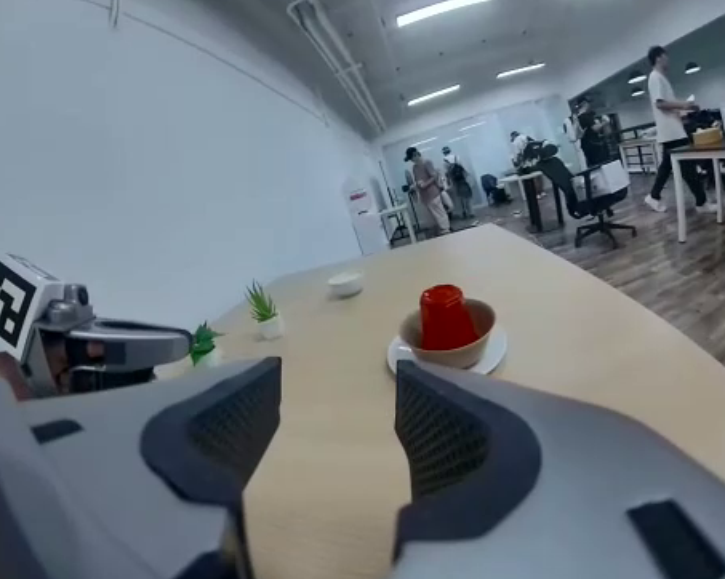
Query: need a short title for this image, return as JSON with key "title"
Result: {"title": "Gripper view of a tabletop with tableware and small plants"}
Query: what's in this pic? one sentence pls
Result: A gripper's two fingers reach over a light wood table with a red cup upside down in a tan bowl on a white plate, a small white bowl and two little green plants, with another gripper at the left and people in the room behind.
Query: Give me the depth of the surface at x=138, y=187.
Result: 0.56 metres
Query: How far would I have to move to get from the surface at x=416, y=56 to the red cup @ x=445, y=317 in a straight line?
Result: 5.55 metres
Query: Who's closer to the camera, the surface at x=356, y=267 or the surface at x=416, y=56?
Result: the surface at x=356, y=267
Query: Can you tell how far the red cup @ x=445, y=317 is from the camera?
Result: 0.27 metres
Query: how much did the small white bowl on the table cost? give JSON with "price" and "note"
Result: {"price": null, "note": "Can't tell the bowl's price from the photo."}
